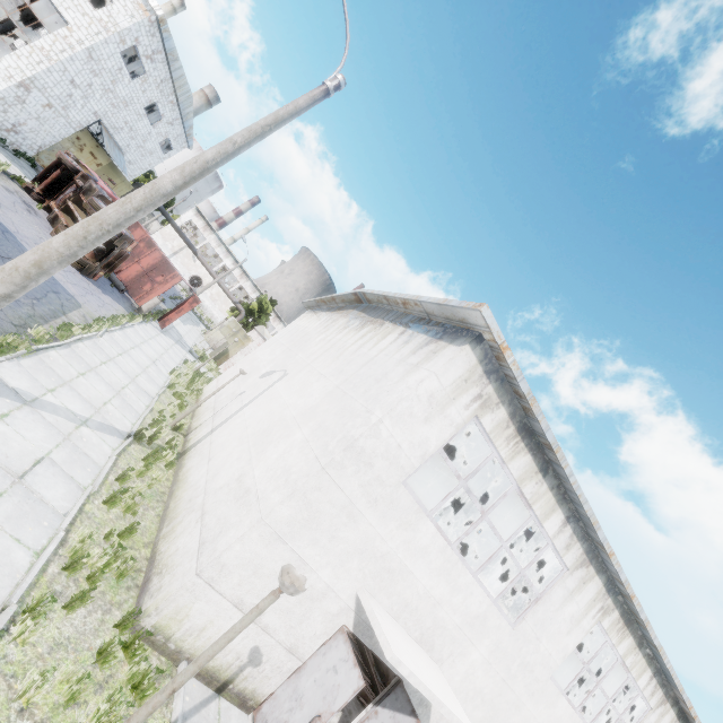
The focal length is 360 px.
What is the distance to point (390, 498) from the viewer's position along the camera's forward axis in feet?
23.3

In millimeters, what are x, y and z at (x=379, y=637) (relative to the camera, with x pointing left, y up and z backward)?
(-298, -4707, -6160)

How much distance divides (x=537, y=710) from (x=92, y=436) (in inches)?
538

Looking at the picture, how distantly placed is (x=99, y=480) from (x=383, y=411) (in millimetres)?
6086

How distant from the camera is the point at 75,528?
20.7 ft

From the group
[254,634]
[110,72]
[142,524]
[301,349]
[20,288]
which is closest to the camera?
[20,288]

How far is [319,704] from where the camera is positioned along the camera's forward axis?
625 centimetres

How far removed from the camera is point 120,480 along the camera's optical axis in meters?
8.29

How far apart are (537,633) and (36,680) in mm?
10318

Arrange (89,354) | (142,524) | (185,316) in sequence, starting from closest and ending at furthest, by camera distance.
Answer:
(142,524), (89,354), (185,316)

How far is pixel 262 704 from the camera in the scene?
6820mm

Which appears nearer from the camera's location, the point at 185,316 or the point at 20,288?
the point at 20,288

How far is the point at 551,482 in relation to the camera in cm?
862

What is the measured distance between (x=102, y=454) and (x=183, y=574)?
4068mm

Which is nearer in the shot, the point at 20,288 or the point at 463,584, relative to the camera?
the point at 20,288

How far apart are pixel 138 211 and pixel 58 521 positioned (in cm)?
547

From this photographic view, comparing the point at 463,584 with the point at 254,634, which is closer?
the point at 254,634

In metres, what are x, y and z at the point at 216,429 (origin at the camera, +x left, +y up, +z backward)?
(4.94, -2.33, -12.31)

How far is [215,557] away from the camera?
608 centimetres

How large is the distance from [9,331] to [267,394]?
663cm

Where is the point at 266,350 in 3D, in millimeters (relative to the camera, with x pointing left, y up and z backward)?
(5075, 571, -19219)

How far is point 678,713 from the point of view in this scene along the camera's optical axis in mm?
12727

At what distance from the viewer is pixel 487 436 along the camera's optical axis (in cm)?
779
